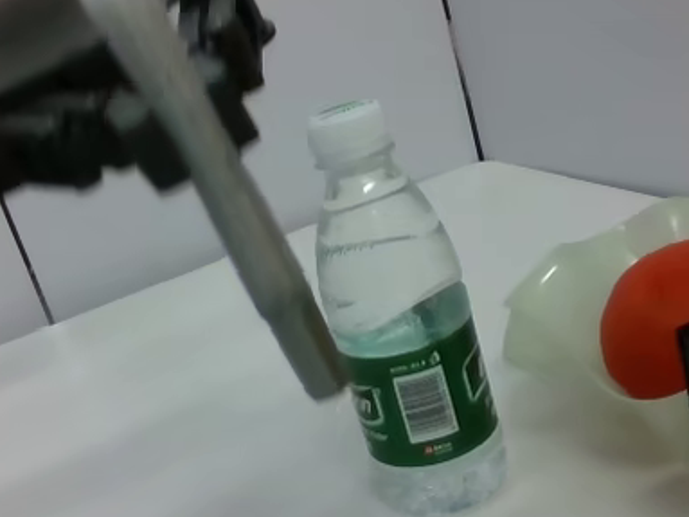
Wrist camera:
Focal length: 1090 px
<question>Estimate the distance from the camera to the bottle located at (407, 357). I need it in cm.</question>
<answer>43.5 cm.</answer>
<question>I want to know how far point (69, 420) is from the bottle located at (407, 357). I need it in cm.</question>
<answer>32.4 cm.</answer>
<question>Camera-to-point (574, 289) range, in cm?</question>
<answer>55.3 cm.</answer>
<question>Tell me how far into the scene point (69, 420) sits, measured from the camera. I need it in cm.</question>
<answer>68.4 cm.</answer>
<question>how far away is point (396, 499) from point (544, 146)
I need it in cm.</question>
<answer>48.7 cm.</answer>
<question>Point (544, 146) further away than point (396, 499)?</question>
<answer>Yes.</answer>
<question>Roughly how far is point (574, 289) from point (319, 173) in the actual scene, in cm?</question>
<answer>43.0 cm.</answer>
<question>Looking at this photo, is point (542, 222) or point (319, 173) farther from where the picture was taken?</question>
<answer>Point (319, 173).</answer>
